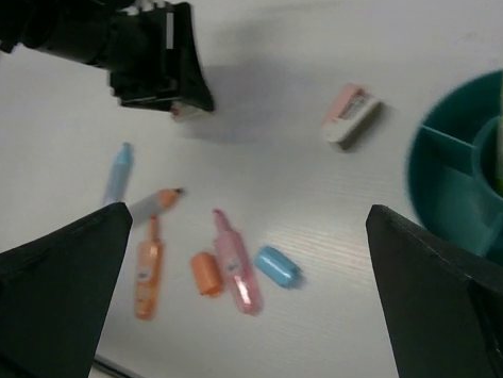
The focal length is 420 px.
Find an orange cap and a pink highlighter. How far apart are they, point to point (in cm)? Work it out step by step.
Orange cap: pixel (204, 266), depth ≈ 42.5 cm
Pink highlighter: pixel (235, 264), depth ≈ 41.3 cm
Difference in the image plane ≈ 3.3 cm
Depth difference = 42.5 - 41.3 = 1.2 cm
Straight-line distance = √(difference in the image plane² + depth difference²) = √(3.3² + 1.2²) = 3.5 cm
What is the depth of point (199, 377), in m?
0.406
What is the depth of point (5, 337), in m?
0.079
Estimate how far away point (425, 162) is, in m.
0.307
